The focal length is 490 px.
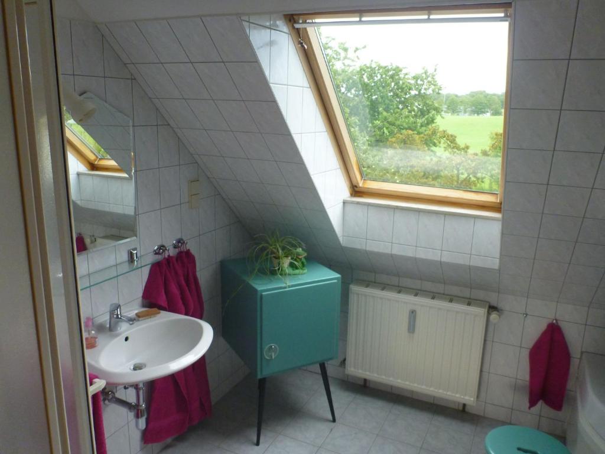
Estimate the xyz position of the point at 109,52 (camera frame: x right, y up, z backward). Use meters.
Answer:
(-0.78, 0.70, -1.96)

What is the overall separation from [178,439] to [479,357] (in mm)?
1704

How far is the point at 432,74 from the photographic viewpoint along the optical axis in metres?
2.12

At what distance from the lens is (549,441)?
88.4 inches

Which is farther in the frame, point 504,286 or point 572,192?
point 504,286

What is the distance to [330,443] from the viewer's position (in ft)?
8.64

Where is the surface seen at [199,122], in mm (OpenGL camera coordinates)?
(-466, 476, -2225)

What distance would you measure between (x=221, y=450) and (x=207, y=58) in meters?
1.94

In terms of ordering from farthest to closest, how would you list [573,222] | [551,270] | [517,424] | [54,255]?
[517,424]
[551,270]
[573,222]
[54,255]

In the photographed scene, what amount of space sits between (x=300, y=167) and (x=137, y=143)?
73cm

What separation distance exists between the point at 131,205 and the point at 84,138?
375mm

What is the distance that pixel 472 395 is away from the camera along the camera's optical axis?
2785 mm

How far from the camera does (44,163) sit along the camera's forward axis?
491 mm

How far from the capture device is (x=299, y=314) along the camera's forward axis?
2.57m

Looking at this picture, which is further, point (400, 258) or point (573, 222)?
point (400, 258)

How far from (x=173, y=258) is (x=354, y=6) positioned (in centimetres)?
156

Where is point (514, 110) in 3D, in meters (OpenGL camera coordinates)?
(0.71, 0.39, -1.65)

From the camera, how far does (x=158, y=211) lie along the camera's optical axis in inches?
92.3

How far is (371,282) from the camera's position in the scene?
9.89 feet

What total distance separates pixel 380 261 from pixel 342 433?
977mm

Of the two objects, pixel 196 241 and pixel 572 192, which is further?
pixel 196 241

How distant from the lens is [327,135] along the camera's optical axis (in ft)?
7.95

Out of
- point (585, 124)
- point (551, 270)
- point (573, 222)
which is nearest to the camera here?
point (585, 124)
